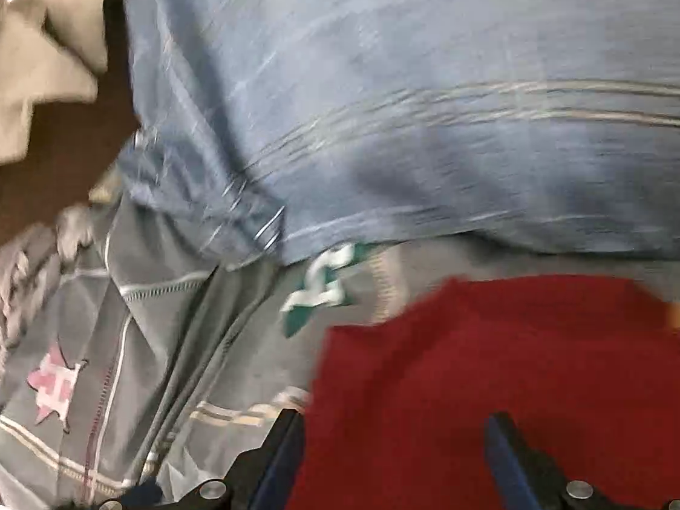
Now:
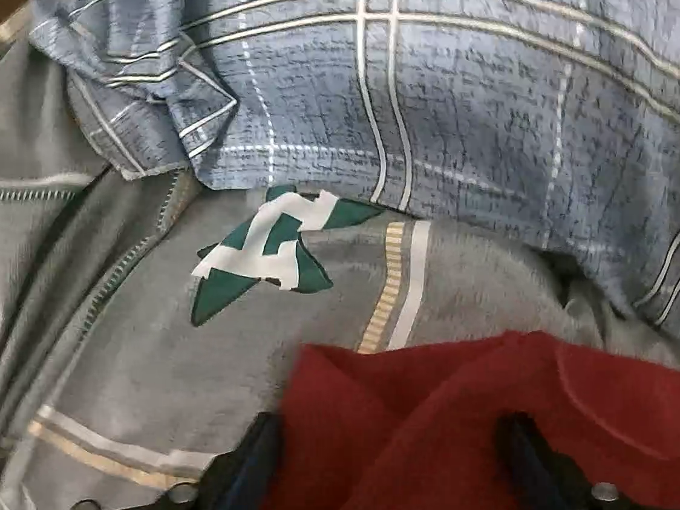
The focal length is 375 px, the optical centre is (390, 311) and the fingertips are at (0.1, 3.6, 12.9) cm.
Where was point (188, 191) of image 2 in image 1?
[273, 268]
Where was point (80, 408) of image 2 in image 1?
[222, 398]
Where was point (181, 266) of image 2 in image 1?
[276, 309]
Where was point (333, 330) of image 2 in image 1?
[360, 320]
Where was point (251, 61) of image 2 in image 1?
[281, 184]
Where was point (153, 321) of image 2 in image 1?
[263, 341]
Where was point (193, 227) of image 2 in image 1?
[280, 287]
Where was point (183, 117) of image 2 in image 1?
[255, 226]
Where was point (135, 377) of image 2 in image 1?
[256, 373]
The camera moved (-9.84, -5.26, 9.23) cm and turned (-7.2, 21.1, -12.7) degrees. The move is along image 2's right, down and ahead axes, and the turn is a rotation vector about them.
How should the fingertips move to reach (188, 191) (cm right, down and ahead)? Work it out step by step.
In image 1: (273, 268)
Lens distortion: too large to triangulate
Estimated depth ≈ 21.3 cm
Right of the camera ≈ -13.4 cm
Down from the camera ≈ -8.0 cm
From the fingertips = (right, down, depth) − fingertips = (-13.4, -8.0, 21.3) − (0.1, 3.6, 12.9) = (-13.5, -11.6, 8.4) cm
Would closing now pinch that exact spot? no
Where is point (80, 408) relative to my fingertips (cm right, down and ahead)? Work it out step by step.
In image 1: (222, 398)
Lens distortion: too large to triangulate
Estimated depth ≈ 14.7 cm
Right of the camera ≈ -17.0 cm
Down from the camera ≈ 5.3 cm
From the fingertips = (right, down, depth) − fingertips = (-17.0, 5.3, 14.7) − (0.1, 3.6, 12.9) = (-17.1, 1.7, 1.8) cm
Would closing now pinch that exact spot? no
